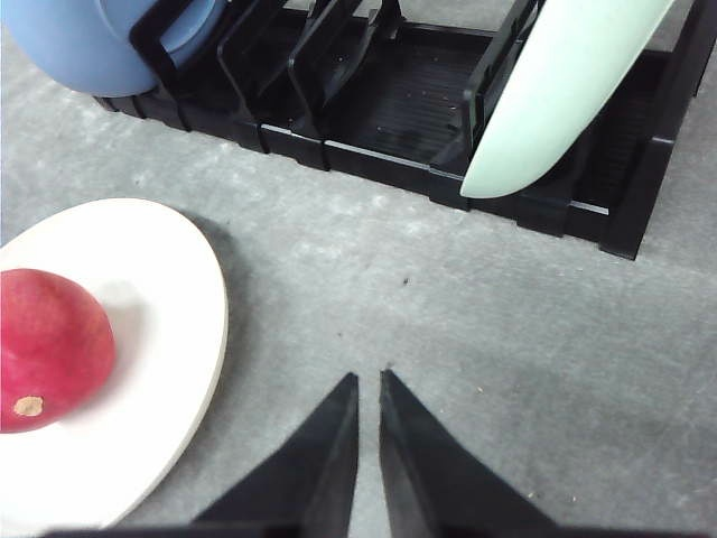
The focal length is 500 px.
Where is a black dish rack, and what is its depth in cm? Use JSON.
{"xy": [382, 98], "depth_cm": 31.8}
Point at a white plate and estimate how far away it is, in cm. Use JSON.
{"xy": [81, 471], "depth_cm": 25.4}
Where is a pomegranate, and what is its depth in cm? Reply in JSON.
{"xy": [56, 331], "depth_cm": 23.3}
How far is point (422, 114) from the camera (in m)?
0.30
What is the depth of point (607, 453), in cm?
19.8
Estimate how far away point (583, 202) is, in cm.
22.9
